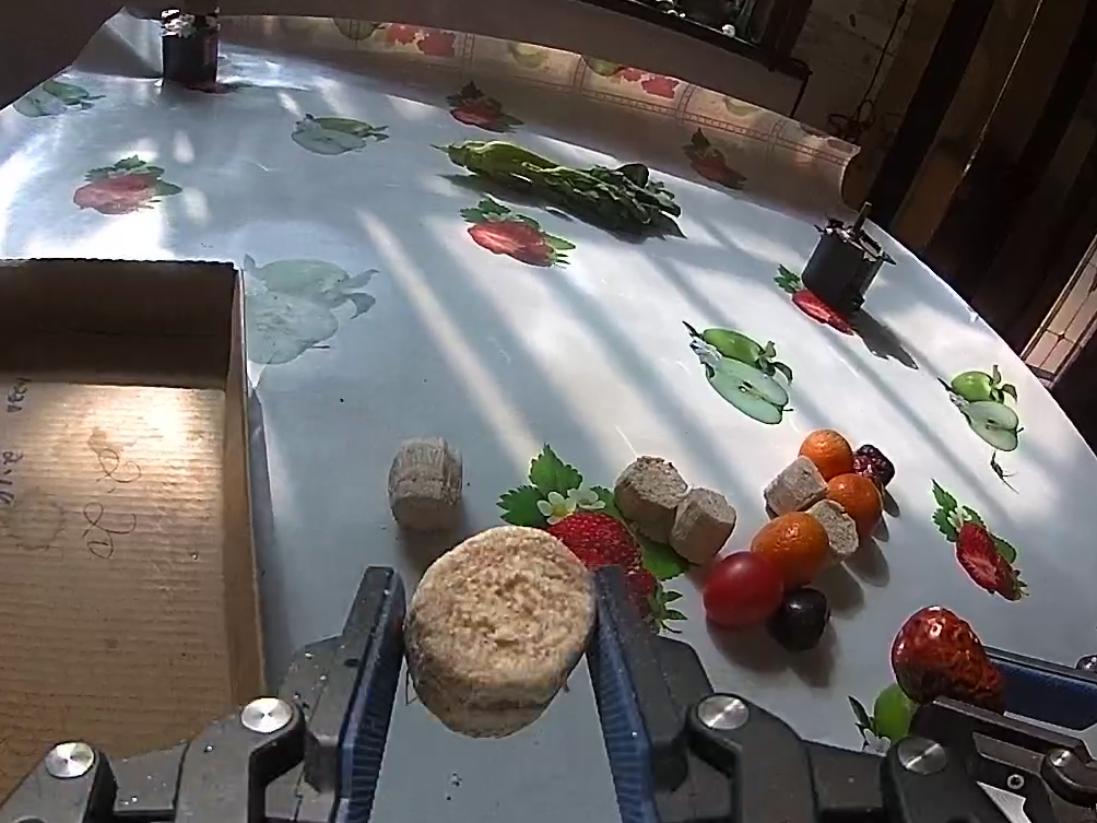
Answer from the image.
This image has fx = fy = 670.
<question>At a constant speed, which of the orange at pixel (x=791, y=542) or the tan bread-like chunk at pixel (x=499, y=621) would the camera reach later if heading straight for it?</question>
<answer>the orange</answer>
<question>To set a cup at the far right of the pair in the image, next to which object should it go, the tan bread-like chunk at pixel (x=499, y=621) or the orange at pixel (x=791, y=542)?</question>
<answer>the orange</answer>
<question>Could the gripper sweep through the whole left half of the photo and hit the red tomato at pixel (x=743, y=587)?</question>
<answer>no</answer>
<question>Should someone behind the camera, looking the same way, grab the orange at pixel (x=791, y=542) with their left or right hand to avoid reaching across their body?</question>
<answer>right</answer>
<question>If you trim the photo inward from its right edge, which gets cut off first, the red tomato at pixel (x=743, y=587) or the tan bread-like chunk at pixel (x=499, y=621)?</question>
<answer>the red tomato</answer>
